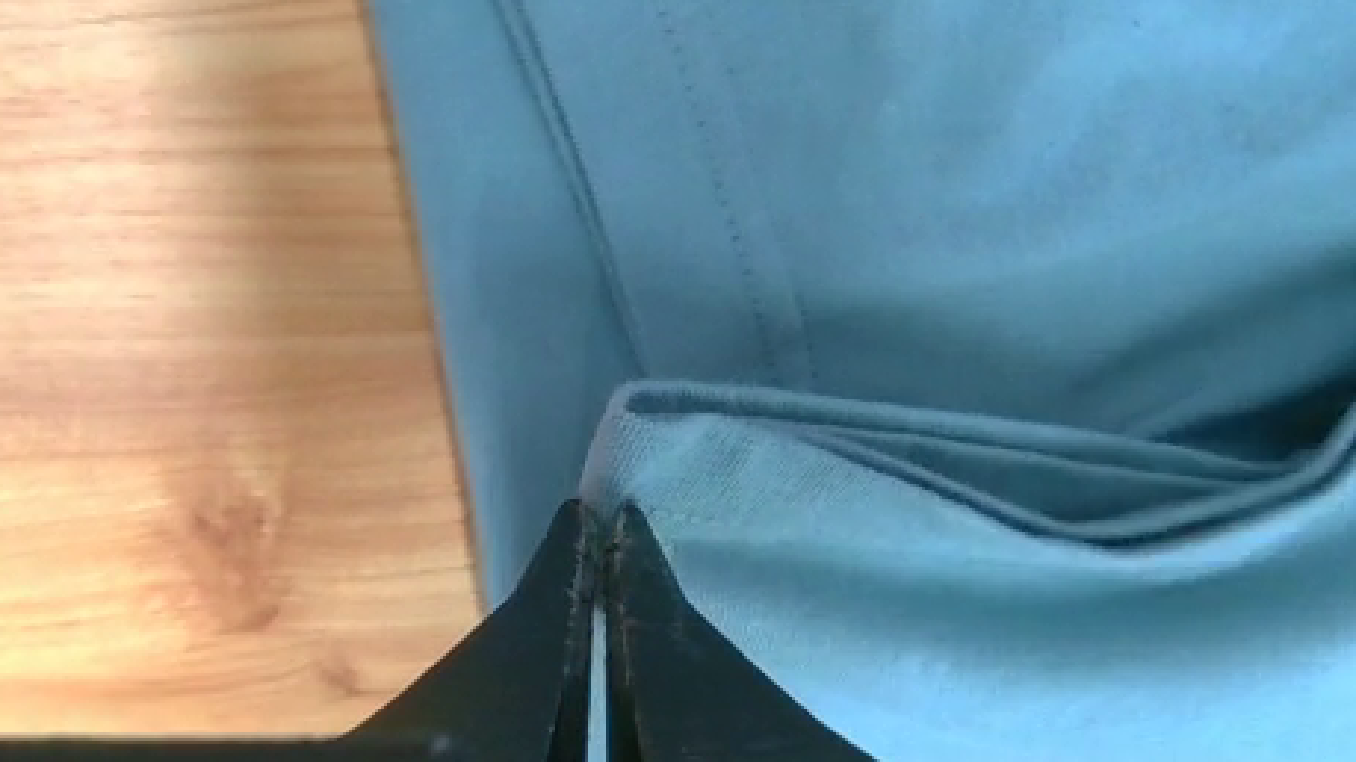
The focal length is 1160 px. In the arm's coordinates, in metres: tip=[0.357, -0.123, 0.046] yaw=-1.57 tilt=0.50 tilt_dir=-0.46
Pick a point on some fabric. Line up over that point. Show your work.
Fabric: at (979, 90)
Going straight down, the gripper lands at: (564, 467)
Error right in the image ≈ 0.055 m
Error up in the image ≈ 0.054 m
Image right, in the arm's axes = (cos(yaw), sin(yaw)) = (cos(-1.57), sin(-1.57)) = (0.001, -1.000)
Image up, in the arm's axes = (-sin(yaw), cos(yaw)) = (1.000, 0.001)
Move = error right × image right + error up × image up = 0.055 × (0.001, -1.000) + 0.054 × (1.000, 0.001) = (0.054, -0.055) m
Goal = tip + move = (0.357, -0.123) + (0.054, -0.055) = (0.411, -0.178) m
Distance to move = √(0.054² + (-0.055)²) = 0.077 m
Lined up to begin with (within 0.02 m)? 0.077 ≥ 0.02, so no
